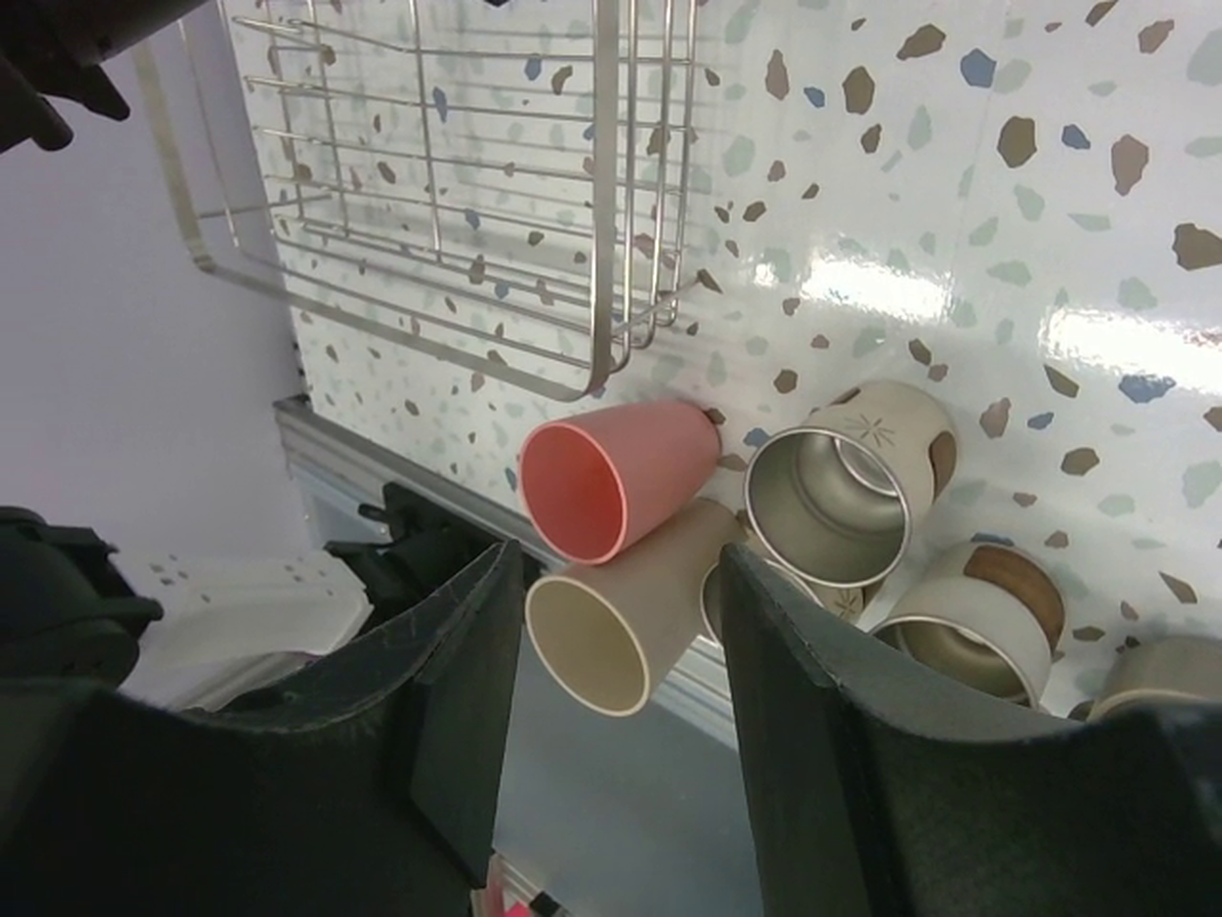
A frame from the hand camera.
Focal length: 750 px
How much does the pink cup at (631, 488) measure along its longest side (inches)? ~4.5 in
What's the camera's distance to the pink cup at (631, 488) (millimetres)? ~373 mm
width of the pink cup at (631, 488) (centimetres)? ~7.0 cm
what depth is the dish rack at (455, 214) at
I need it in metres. ~0.521 m
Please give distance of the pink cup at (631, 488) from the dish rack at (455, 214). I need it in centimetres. ~26.7 cm
